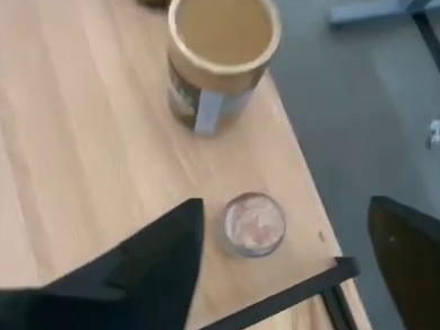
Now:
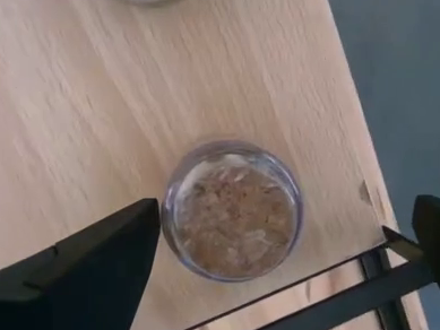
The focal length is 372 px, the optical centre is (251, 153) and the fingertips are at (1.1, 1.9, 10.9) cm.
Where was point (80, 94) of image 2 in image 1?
[170, 181]
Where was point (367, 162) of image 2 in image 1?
[322, 220]
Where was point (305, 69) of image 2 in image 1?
[286, 173]
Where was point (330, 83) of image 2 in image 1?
[300, 179]
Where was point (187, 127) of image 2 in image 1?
[223, 198]
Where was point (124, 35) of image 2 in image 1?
[194, 154]
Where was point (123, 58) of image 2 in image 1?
[192, 164]
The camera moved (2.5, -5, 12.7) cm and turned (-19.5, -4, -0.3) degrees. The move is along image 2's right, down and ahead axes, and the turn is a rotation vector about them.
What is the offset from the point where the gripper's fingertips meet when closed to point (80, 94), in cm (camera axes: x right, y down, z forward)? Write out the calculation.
In image 1: (170, 181)
Lens distortion: small
Corrected for the turn = (170, 181) rotated by (19.5, 4, 0.3) degrees = (195, 52)
Parallax in x = 195 - 80 = 115 px
Pixels from centre = 195 - 251 = -56 px
Depth = (focal length * move right - pixels from centre * move ahead) / parallax = (372 * 2.5 - (-56) * 12.7) / 115 = (930 - (-711.2)) / 115 = 1641.2 / 115 = 14.3 cm
Right of the camera = (x - centre x) * depth / focal length = (80 - 251) * 14.3 / 372 = -6.6 cm
Down from the camera = (y - centre y) * depth / focal length = (94 - 153) * 14.3 / 372 = -2.3 cm
Offset = (right, down, depth) - fingertips = (-6.6, -2.3, 14.3) - (1.1, 1.9, 10.9) = (-7.7, -4.2, 3.4) cm
Would the fingertips close on that exact spot? no
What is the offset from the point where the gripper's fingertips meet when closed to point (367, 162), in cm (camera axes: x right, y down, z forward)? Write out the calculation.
In image 1: (322, 220)
Lens distortion: small
Corrected for the turn = (322, 220) rotated by (19.5, 4, 0.3) degrees = (349, 93)
Parallax in y = 93 - 162 = -69 px
Pixels from centre = 93 - 153 = -60 px
Depth = (focal length * move down - pixels from centre * move ahead) / parallax = (372 * (-5) - (-60) * 12.7) / (-69) = (-1860 - (-762)) / (-69) = -1098 / (-69) = 15.9 cm
Right of the camera = (x - centre x) * depth / focal length = (367 - 251) * 15.9 / 372 = 5.0 cm
Down from the camera = (y - centre y) * depth / focal length = (162 - 153) * 15.9 / 372 = 0.4 cm
Offset = (right, down, depth) - fingertips = (5.0, 0.4, 15.9) - (1.1, 1.9, 10.9) = (3.9, -1.5, 5.0) cm
Would the fingertips close on that exact spot? no
